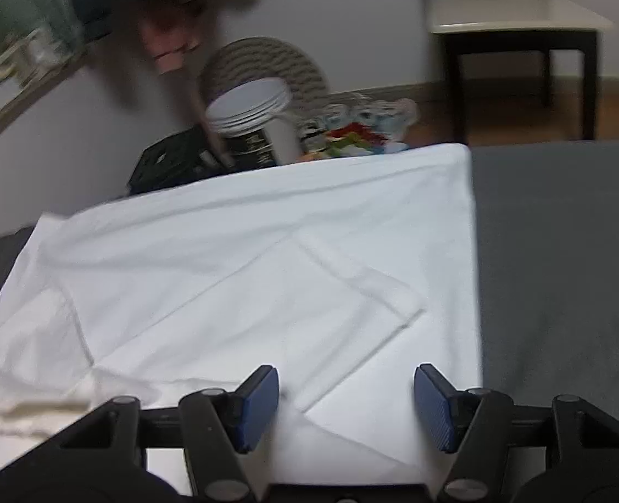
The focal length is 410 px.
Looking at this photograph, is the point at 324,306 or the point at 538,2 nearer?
the point at 324,306

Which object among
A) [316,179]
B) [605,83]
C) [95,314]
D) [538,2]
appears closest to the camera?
[95,314]

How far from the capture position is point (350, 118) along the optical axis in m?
1.21

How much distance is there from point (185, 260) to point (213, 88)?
130.0 centimetres

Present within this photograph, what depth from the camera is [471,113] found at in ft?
3.96

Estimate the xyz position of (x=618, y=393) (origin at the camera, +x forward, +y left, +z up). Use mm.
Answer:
(132, -134, -61)

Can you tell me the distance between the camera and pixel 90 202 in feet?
3.60

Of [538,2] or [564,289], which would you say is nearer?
[564,289]

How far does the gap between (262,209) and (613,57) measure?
4.766 feet

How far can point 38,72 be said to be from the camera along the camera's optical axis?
0.88 metres

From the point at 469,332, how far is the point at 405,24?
129.6 cm

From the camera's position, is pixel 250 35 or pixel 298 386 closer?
pixel 298 386

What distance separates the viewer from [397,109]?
121.0 cm

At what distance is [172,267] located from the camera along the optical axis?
0.26 metres

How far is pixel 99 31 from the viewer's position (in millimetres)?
824

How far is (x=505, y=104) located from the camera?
1.21 metres

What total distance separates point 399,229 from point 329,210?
50 mm

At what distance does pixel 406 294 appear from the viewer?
198 millimetres

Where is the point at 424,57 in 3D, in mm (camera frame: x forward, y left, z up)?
(1245, -379, 670)

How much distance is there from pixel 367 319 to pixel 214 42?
1.45 m

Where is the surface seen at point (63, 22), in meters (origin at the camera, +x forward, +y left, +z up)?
(0.899, 0.738, 0.680)

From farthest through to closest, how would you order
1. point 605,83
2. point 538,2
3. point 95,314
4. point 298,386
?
point 605,83
point 538,2
point 95,314
point 298,386

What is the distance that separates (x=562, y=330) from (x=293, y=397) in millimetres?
131
